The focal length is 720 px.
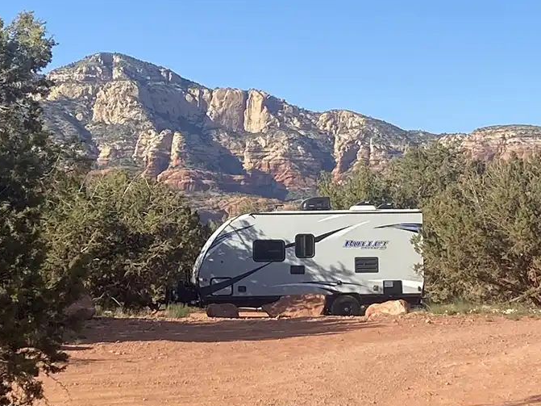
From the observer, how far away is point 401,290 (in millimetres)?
19672

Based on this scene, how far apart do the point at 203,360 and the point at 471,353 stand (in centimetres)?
416

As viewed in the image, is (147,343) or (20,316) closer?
(20,316)

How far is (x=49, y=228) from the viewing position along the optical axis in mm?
16555

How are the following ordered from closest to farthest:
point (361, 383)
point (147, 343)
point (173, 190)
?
point (361, 383)
point (147, 343)
point (173, 190)

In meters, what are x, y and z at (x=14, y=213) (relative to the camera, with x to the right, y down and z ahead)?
(-2.40, 0.10, 6.80)

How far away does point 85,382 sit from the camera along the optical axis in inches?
377

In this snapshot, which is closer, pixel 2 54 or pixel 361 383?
pixel 361 383

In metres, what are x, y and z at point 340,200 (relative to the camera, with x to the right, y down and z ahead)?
(3.34, -0.12, 34.37)

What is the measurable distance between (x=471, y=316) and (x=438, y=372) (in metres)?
6.52

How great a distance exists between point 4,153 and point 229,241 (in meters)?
10.2

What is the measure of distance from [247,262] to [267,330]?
4.89 m

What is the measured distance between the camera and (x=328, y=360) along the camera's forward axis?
37.1 feet

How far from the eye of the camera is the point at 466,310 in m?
16.9

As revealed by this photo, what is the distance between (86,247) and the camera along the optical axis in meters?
17.0

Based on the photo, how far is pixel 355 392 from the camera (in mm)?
9143

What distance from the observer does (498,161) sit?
2108cm

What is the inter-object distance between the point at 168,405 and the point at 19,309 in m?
2.68

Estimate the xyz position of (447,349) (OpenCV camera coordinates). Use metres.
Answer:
(2.85, 2.37, 11.72)

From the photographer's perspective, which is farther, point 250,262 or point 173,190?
point 173,190

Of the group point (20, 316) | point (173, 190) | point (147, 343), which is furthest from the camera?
point (173, 190)

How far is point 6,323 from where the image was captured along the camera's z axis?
5947mm

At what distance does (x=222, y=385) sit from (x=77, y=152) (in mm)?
12075
